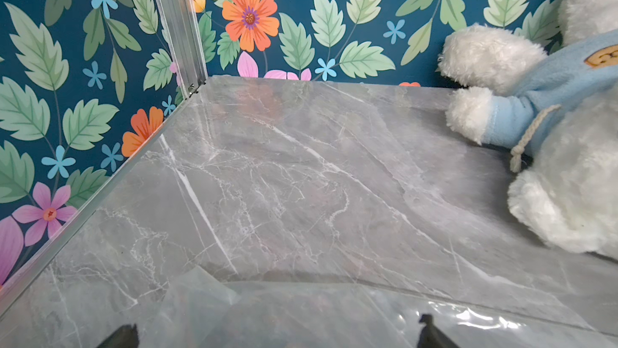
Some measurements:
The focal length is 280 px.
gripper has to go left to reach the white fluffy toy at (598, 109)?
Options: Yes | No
No
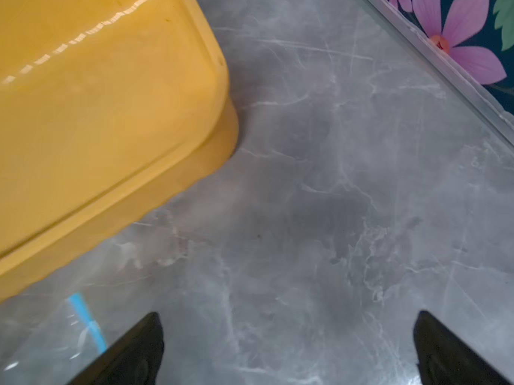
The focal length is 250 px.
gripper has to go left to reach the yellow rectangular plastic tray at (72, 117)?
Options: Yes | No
Yes
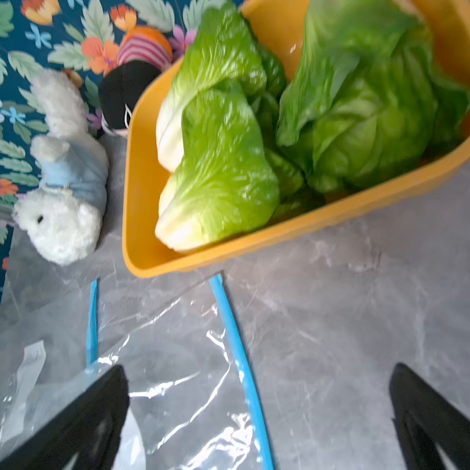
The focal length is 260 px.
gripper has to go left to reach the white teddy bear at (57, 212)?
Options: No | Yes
Yes
